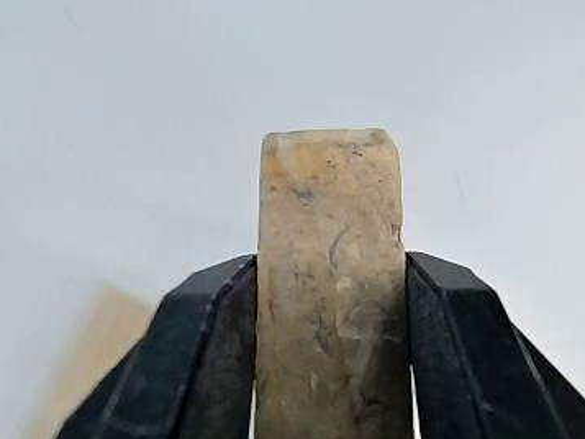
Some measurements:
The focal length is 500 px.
> Straight-line distance, the surface at (354, 189) to the surface at (64, 351)? (in cm) A rough figure will do. Say it as you would aloud.
Fourteen centimetres.
> Who's farther from the camera here, the surface at (354, 189) or the surface at (215, 366)?
The surface at (354, 189).
> does the surface at (471, 308) sit closer to the lens than the surface at (328, 264) does
(Y/N)
Y.
> How far back from the lens is the surface at (371, 382)? (in cm) A rough figure will do. Say it as you would aloud.
Nine centimetres.
> 7 centimetres — is the surface at (313, 225) closer than that to the camera? (Y/N)
N.
> Quick sanity check: the surface at (64, 351) more than 9 centimetres out from the camera? (Y/N)
Y.
> Judging from the image, how far is the surface at (215, 366) from the surface at (328, 264)? (in cm) A rough figure will do. Say it as you would aloud.
Three centimetres.
> What distance is there between the surface at (471, 308) and the surface at (313, 225)? (in cm) A rough figure will do. Say it as you would aloud.
Four centimetres.
